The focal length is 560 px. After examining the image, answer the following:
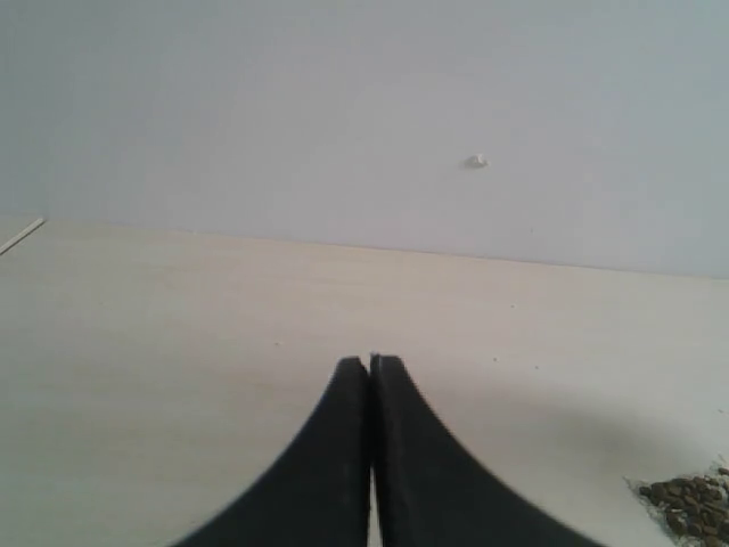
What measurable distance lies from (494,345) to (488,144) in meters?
0.250

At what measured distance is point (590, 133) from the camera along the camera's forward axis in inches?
26.00

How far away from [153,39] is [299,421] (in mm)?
446

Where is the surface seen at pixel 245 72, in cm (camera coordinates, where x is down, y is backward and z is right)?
(-19.8, -63.5, -13.2)

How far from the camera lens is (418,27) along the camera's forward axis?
60.8cm

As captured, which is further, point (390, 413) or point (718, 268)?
point (718, 268)

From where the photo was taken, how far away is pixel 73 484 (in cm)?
36.0

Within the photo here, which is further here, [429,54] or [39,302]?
[429,54]

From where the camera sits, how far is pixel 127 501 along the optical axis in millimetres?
352

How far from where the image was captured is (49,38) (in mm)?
623

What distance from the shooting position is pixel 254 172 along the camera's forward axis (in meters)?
0.693

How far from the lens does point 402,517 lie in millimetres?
63

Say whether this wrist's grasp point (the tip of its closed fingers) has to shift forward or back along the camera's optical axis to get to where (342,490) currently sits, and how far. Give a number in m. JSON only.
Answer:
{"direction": "back", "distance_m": 0.050}

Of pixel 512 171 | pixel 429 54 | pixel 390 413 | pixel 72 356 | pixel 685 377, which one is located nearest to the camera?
pixel 390 413

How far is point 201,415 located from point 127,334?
0.135 m

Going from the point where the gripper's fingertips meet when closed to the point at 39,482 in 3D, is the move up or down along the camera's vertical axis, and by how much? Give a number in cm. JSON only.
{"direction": "down", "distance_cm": 11.7}

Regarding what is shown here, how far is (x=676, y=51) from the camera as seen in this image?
615 mm

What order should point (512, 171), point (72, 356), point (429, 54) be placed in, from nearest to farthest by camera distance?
point (72, 356) < point (429, 54) < point (512, 171)

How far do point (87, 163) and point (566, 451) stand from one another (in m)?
0.615

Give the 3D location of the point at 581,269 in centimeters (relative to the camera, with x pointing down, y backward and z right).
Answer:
(2.8, -73.7, 28.7)

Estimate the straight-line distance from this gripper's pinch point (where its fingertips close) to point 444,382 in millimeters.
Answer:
388

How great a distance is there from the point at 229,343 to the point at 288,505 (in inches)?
18.38

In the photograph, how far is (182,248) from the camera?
2.258 feet

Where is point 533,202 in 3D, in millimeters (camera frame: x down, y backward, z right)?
(-58, -704, 214)

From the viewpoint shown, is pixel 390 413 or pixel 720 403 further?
pixel 720 403

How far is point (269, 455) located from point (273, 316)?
187mm

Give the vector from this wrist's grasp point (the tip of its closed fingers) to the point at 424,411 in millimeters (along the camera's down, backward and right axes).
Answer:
(-5, 28, 8)
